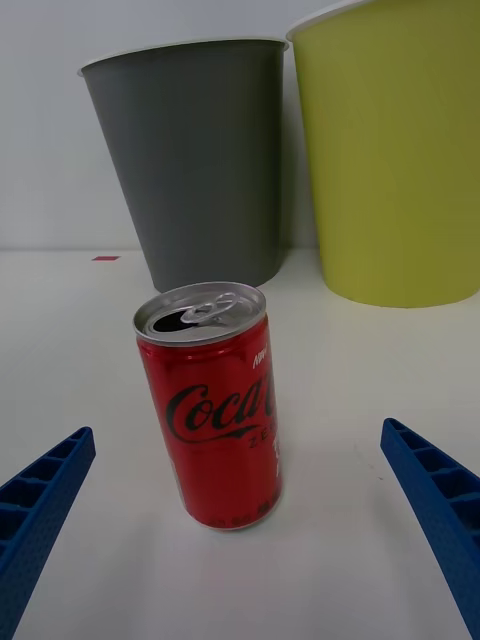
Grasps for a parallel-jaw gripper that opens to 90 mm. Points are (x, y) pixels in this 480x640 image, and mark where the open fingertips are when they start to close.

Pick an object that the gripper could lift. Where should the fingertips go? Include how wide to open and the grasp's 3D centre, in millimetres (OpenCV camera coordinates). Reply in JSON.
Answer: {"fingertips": [[121, 388], [297, 354]], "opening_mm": 73, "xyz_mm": [-10, 20, 162]}

